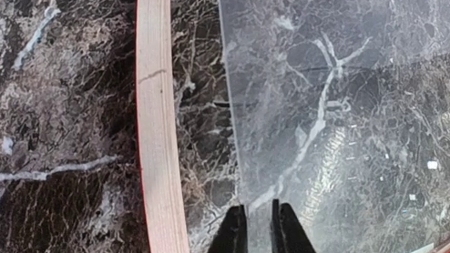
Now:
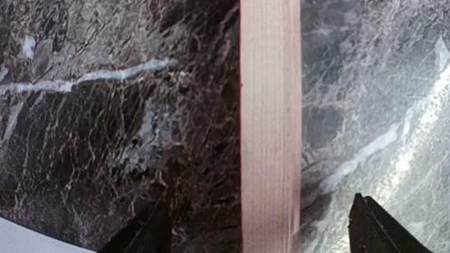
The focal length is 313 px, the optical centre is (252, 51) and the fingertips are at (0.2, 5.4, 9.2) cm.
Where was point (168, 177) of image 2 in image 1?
[124, 235]
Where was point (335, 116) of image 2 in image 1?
[229, 184]
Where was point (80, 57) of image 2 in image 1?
[51, 155]
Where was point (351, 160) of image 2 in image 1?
[245, 211]
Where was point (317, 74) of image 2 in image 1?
[214, 159]
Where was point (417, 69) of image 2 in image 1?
[283, 148]
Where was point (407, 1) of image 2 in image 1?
[273, 104]
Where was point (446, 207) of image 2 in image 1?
[323, 237]
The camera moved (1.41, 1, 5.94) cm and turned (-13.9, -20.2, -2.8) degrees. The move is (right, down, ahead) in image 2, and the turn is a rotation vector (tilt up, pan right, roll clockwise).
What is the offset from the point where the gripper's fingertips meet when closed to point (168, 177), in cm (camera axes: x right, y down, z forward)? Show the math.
In image 1: (124, 235)
Lens distortion: too large to triangulate
Depth ≈ 10.3 cm
Right of the camera ≈ -3.0 cm
Down from the camera ≈ 4.5 cm
From the fingertips = (right, down, depth) - fingertips = (-3.0, 4.5, 10.3) - (0.2, 5.4, 9.2) = (-3.2, -0.9, 1.1) cm
Between the fingers? maybe
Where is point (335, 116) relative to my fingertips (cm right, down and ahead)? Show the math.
In image 1: (229, 184)
Lens distortion: too large to triangulate
Depth ≈ 10.8 cm
Right of the camera = (x - centre x) * depth / focal length = (335 - 252) * 10.8 / 313 = 2.9 cm
Down from the camera = (y - centre y) * depth / focal length = (116 - 51) * 10.8 / 313 = 2.2 cm
From the fingertips = (right, down, depth) - fingertips = (2.9, 2.2, 10.8) - (0.2, 5.4, 9.2) = (2.7, -3.2, 1.6) cm
Between the fingers? no
